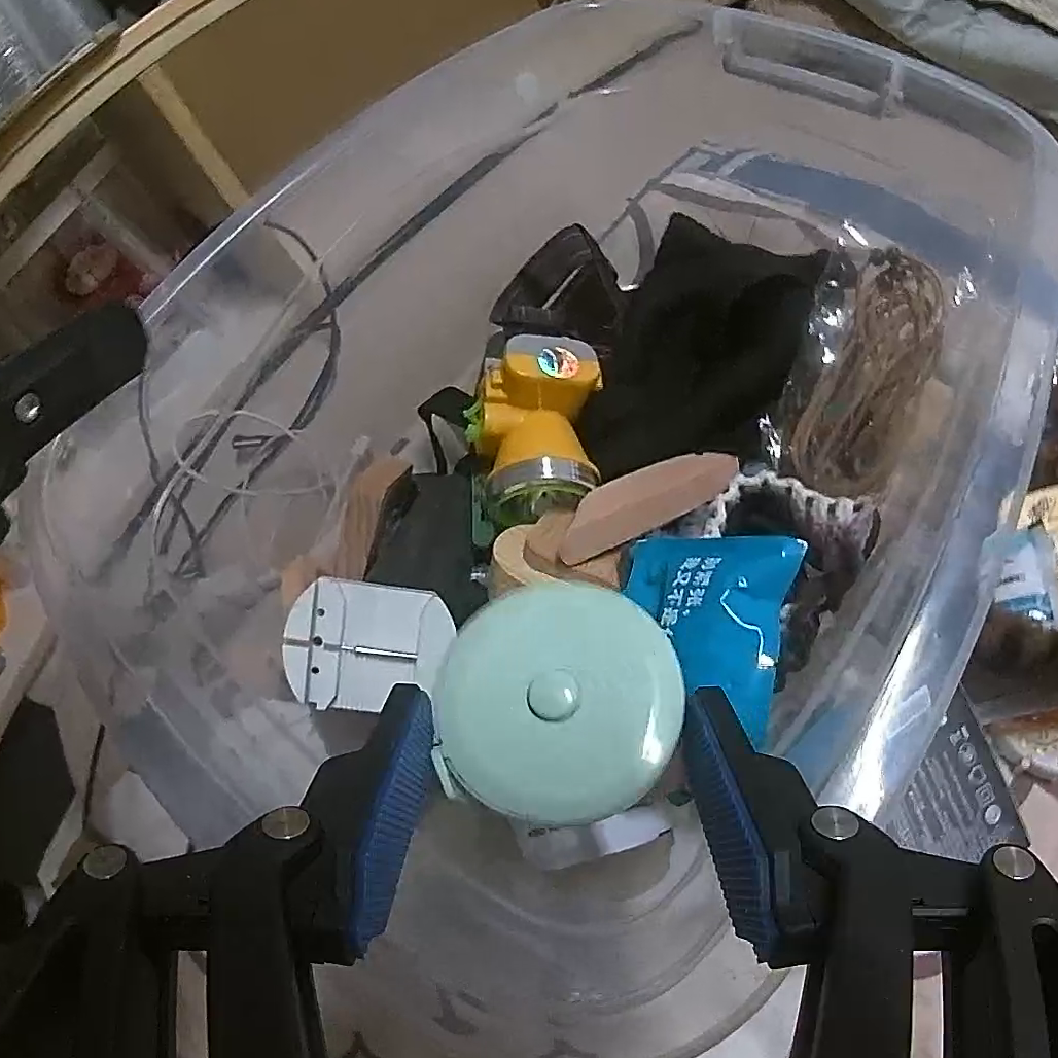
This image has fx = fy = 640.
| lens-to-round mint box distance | 11 centimetres |
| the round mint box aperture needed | 5 centimetres |
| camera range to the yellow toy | 27 centimetres |
